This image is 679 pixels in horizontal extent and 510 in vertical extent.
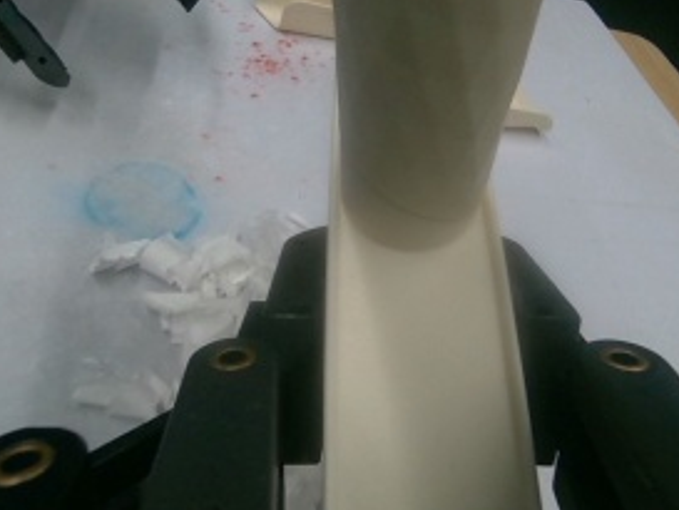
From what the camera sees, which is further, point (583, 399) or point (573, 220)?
point (573, 220)

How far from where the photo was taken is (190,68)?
300 millimetres

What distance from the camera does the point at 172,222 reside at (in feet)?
0.767

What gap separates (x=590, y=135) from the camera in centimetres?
37.3

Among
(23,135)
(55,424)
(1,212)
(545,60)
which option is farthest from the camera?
(545,60)

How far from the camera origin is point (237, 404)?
0.210ft

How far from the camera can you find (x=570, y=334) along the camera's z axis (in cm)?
8.0

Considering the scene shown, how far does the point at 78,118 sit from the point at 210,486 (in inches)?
9.78

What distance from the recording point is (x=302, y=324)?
0.267ft

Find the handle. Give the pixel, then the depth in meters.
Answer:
(426,384), 0.075 meters

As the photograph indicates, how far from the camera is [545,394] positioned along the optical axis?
7.8 cm

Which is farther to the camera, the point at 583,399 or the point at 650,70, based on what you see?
the point at 650,70

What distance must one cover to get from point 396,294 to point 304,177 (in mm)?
194

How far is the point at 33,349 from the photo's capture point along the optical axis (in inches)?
7.36

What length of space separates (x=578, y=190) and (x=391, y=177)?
0.282 meters

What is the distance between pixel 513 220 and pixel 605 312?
67 millimetres

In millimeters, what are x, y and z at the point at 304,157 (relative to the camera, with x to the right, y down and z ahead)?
(-18, -50, 279)

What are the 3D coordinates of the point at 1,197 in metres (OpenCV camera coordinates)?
(-0.136, -0.023, 0.220)
